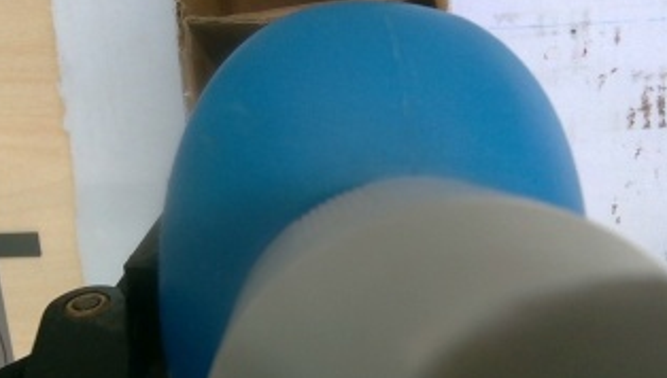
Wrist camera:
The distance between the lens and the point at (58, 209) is 35 cm.
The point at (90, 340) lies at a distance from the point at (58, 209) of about 34 cm.
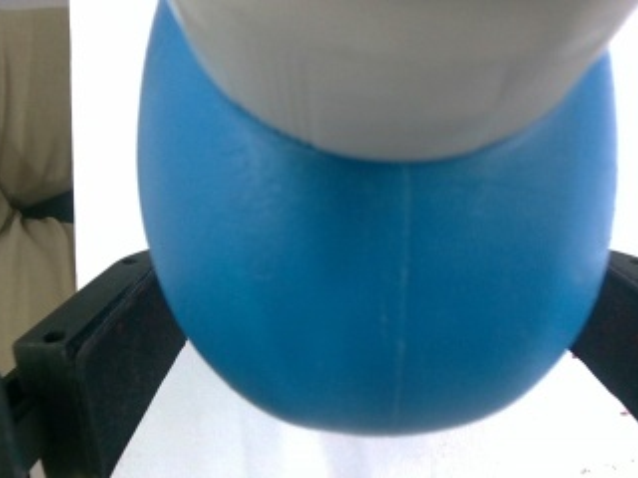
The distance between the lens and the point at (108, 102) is 24 cm.
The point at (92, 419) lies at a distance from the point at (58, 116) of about 40 cm.
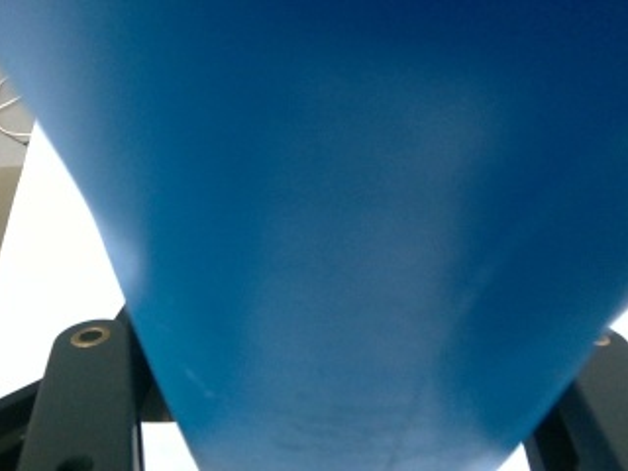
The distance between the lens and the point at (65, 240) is 20 cm.
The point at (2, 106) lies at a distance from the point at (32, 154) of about 143 cm.
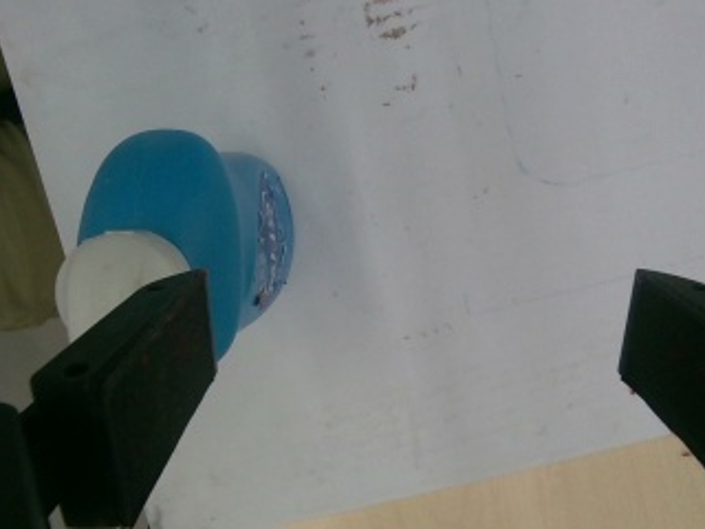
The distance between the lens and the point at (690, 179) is 31 cm.
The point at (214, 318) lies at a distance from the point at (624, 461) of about 33 cm.
